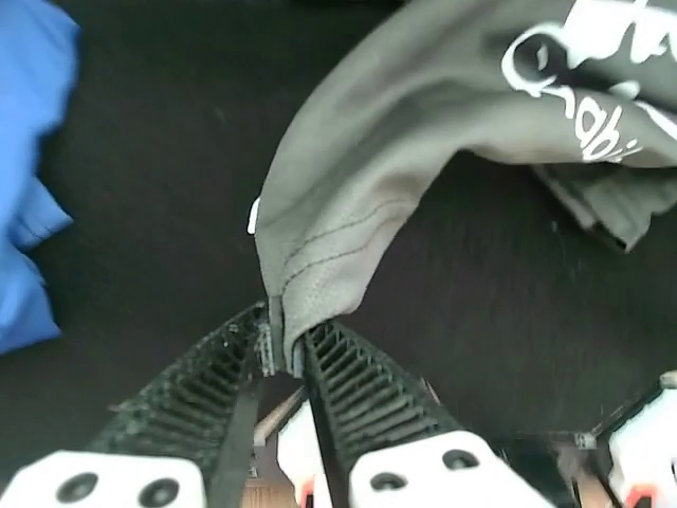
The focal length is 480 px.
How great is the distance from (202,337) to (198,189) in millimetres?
83

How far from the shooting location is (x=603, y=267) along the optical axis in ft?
0.81

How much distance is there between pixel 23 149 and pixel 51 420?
16.1 centimetres

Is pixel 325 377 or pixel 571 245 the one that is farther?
pixel 571 245

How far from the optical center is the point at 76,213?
252mm

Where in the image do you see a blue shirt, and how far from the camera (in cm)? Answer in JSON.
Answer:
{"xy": [32, 159], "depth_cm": 24.0}

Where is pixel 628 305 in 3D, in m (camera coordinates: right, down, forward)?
(0.157, 0.030, 0.251)

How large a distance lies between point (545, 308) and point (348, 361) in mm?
184

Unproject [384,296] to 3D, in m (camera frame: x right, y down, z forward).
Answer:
(0.031, 0.027, 0.259)

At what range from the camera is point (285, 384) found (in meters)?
0.28

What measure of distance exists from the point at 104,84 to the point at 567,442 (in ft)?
1.05

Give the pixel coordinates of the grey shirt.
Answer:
[423,118]

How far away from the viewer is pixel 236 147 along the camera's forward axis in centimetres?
24.1

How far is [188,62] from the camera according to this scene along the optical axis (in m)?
0.23

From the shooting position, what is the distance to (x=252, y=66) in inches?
9.11

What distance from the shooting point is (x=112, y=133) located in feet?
0.79

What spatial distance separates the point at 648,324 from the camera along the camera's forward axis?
0.26 meters

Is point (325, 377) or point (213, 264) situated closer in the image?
point (325, 377)
